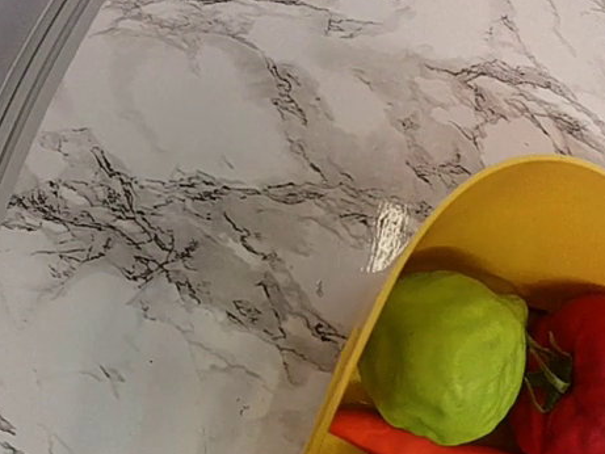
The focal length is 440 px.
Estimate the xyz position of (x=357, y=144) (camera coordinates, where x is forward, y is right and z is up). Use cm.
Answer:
(22.5, 2.8, 4.2)

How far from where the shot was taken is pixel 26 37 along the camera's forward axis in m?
0.249

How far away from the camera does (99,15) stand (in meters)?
0.236

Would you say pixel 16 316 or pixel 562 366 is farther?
pixel 16 316

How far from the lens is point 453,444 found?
0.477 ft

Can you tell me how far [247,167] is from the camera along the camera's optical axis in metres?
0.218

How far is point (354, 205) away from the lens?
8.58 inches

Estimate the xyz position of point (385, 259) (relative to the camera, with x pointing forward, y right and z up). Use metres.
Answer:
(0.213, 0.040, -0.015)

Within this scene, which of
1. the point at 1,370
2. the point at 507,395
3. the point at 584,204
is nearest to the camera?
the point at 584,204

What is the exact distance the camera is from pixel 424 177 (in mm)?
224

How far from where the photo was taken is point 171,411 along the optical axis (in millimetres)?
189

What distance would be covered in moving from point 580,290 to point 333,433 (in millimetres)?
128

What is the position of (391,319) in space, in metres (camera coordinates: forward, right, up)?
(0.151, 0.032, -0.032)

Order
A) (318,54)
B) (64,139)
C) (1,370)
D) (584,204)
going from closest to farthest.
(584,204) → (1,370) → (64,139) → (318,54)

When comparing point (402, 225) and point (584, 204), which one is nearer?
point (584, 204)

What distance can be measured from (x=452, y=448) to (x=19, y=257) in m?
0.231

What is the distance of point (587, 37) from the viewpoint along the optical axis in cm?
26.4

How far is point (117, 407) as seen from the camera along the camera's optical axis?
187 mm

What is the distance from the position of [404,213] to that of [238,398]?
12.1 cm

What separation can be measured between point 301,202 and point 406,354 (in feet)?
0.324

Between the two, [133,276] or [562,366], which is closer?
[562,366]

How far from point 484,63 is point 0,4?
1.029 feet

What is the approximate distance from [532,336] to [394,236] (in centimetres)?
8.2
